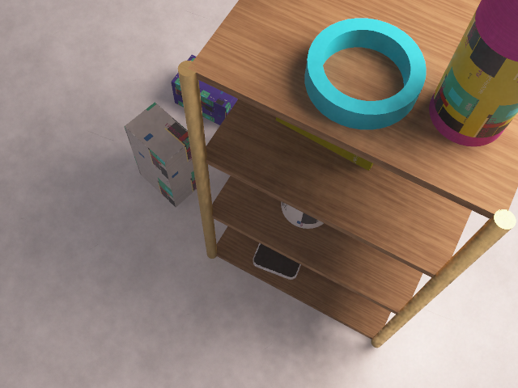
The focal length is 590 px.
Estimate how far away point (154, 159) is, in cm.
89.6
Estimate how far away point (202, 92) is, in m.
1.037
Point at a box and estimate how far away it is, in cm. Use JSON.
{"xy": [163, 153], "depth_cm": 87.6}
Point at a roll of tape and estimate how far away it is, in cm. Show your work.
Location: (376, 41)
Endpoints: (307, 64), (423, 83)
Apparent size = √((423 − 307)² + (83 − 64)²) = 118 px
True size ≈ 10.0 cm
Depth = focal length × true size ÷ apparent size = 590 × 10.0 ÷ 118 = 50.0 cm
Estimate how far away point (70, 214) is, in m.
1.005
